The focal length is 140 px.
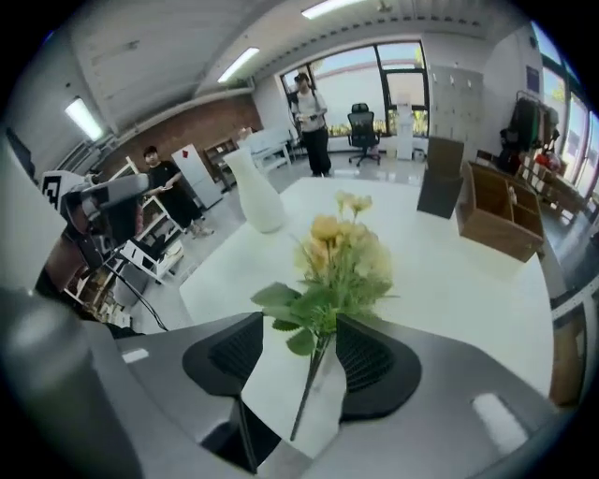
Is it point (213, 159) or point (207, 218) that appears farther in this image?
point (213, 159)

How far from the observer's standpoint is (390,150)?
7.441ft

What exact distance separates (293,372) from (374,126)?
4.05m

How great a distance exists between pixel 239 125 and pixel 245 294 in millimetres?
5006

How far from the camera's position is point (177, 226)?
2.54m

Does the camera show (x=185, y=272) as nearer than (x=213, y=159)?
Yes

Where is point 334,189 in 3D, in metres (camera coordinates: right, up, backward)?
(0.112, 0.171, -0.424)

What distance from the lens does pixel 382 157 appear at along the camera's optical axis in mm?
2404

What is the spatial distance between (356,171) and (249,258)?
2546mm

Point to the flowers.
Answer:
(343, 248)

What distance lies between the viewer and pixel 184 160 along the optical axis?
7.300ft

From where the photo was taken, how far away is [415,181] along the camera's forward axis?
5.171 ft

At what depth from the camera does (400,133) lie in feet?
6.06

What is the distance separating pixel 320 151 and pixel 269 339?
2.43 m

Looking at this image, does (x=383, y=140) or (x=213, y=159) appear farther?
(x=213, y=159)

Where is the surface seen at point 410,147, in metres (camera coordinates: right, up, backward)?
(2.024, 1.752, -1.882)

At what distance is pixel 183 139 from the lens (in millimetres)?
2387

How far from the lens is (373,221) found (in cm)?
28.6
